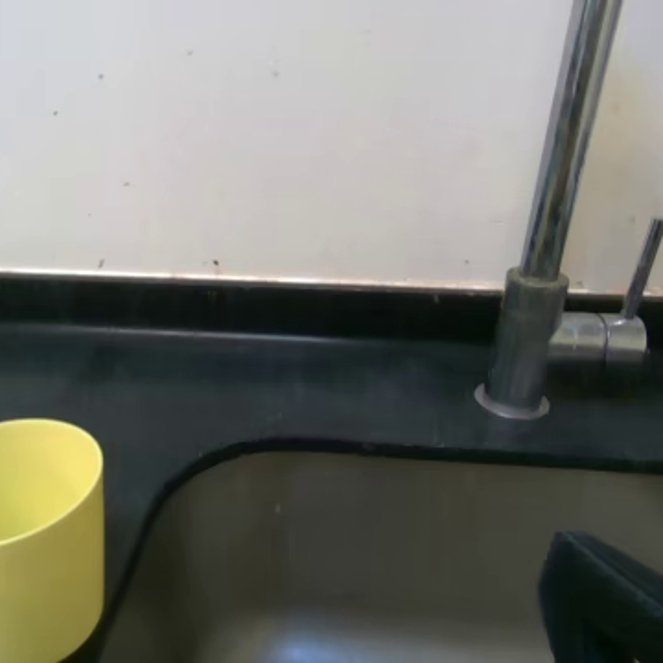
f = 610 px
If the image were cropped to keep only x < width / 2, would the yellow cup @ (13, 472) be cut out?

no

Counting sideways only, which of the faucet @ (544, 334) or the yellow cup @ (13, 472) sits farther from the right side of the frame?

the yellow cup

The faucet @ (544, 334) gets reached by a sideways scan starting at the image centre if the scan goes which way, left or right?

right

